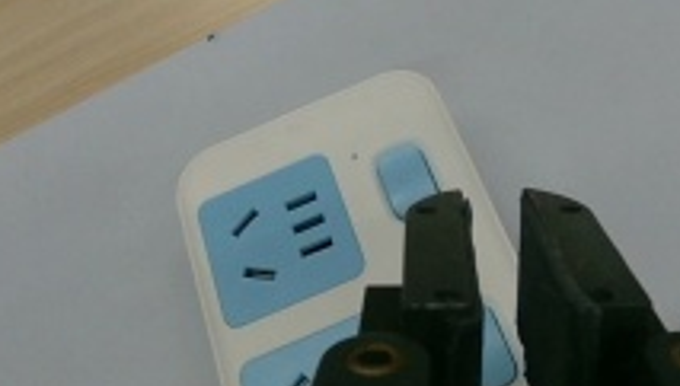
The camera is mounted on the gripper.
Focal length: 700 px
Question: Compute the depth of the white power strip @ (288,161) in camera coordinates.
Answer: 0.173 metres.

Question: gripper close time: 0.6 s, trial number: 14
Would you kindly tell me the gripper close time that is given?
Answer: 0.6 s

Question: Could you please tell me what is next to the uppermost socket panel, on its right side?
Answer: A blue switch

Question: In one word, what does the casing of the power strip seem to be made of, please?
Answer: Plastic

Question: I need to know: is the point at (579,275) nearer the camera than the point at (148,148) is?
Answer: Yes.

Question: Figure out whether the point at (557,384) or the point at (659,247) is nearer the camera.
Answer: The point at (557,384).

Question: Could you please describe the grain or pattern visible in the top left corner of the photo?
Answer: It shows a light wood grain with fine streaks.

